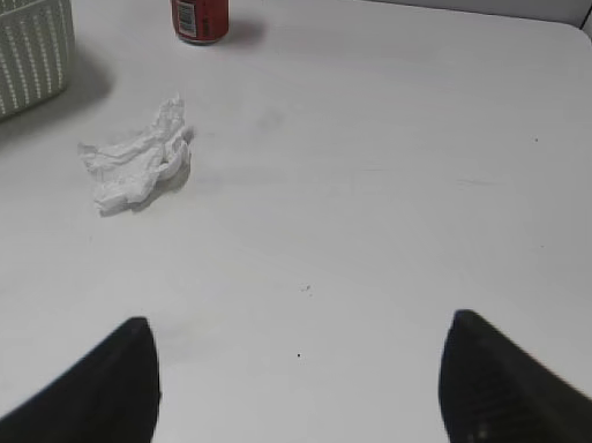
Query: Where should a text box go to avoid covering the basket near (5,38), right or left?
Result: right
Query: With col = int(2 * x / width), which index would the white waste paper wad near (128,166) get, column 1 or column 0?
Result: column 0
Query: Say someone nudges the basket near (5,38) straight away from the middle of the picture. Would it slide left or right?
Result: left
Query: What sign is the white waste paper wad's horizontal offset from centre if leftward counts as positive, positive or negative?
Result: positive
